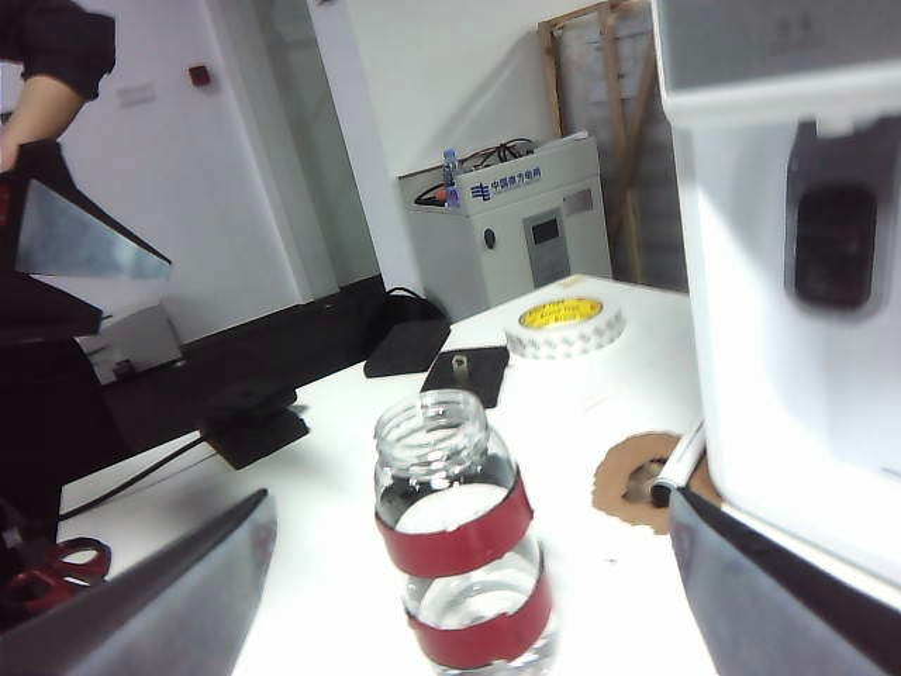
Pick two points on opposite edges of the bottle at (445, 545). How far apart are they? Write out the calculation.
Real size: about 5.8 cm
Opposite edges: (394, 562), (530, 517)
Size in pixels = sqrt((530 - 394)^2 + (562 - 517)^2) = 143 px
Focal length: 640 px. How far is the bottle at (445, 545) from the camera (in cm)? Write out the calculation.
Distance = focal length * real size / size in pixels = 640 * 5.8 / 143 = 26.0 cm
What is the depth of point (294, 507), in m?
0.462
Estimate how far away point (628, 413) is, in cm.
47.8
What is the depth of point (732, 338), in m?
0.316
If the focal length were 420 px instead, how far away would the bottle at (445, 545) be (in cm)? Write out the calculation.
Distance = focal length * real size / size in pixels = 420 * 5.8 / 143 = 17.0 cm
